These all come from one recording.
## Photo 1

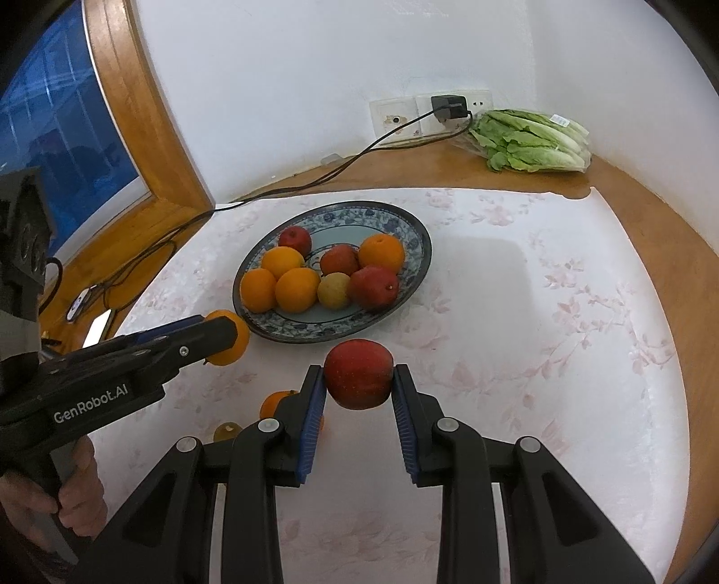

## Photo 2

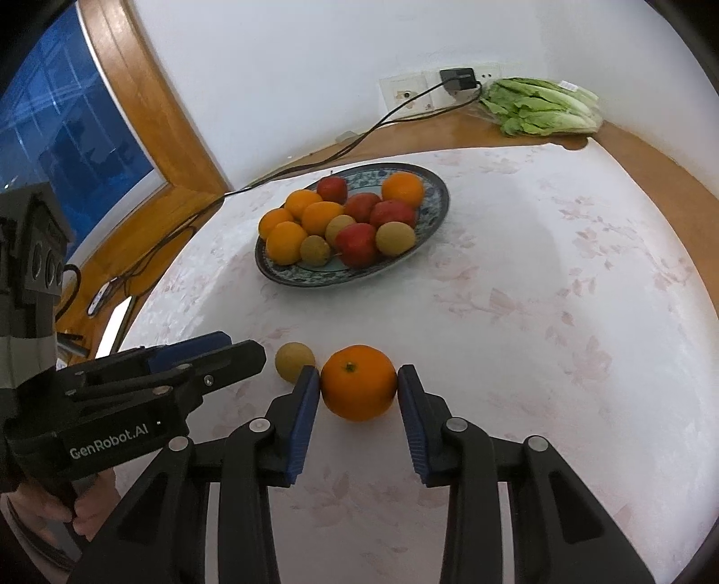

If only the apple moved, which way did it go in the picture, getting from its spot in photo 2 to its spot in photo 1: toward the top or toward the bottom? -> toward the bottom
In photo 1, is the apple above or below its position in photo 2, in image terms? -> below
